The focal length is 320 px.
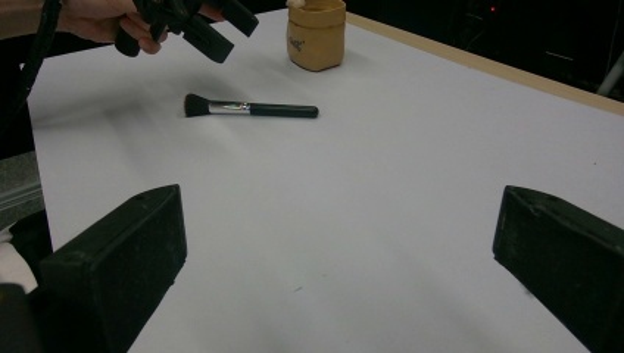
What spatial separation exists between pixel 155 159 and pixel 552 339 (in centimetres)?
31.9

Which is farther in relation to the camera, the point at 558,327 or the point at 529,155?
the point at 529,155

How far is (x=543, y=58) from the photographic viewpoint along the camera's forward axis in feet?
5.102

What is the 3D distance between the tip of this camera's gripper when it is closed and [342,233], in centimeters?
12.3

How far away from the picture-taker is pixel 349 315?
0.185 metres

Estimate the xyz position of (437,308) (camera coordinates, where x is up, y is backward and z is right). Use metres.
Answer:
(-0.078, -0.187, 0.074)

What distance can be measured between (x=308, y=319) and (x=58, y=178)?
0.826 ft

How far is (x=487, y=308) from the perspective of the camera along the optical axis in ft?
0.613

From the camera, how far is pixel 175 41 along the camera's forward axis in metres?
0.524

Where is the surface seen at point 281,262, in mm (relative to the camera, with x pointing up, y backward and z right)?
(-57, -212, -20)

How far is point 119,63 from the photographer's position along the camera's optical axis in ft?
1.505

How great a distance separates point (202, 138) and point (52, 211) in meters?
0.134

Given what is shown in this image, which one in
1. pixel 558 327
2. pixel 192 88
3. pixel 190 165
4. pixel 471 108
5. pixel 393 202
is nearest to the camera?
pixel 558 327

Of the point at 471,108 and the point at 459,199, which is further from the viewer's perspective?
the point at 471,108

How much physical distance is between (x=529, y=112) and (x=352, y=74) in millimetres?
209

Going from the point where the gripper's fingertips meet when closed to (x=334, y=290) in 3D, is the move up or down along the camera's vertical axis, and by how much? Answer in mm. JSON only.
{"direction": "down", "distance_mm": 64}

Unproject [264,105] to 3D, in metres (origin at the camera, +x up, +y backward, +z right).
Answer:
(0.077, -0.346, -0.051)

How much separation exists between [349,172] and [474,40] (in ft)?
6.035

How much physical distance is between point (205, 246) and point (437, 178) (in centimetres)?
19.3

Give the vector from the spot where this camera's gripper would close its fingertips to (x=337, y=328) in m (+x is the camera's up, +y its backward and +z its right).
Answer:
(-0.080, -0.067, 0.006)

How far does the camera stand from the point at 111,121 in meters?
0.346

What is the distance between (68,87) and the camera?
0.407 m

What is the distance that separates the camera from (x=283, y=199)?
0.838 ft

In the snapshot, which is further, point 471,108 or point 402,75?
point 402,75

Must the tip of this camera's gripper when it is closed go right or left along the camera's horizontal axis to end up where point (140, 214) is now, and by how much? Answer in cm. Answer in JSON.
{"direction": "left", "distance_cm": 4.7}

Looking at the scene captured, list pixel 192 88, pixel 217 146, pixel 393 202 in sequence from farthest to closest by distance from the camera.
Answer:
1. pixel 192 88
2. pixel 217 146
3. pixel 393 202

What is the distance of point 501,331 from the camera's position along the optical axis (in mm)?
176
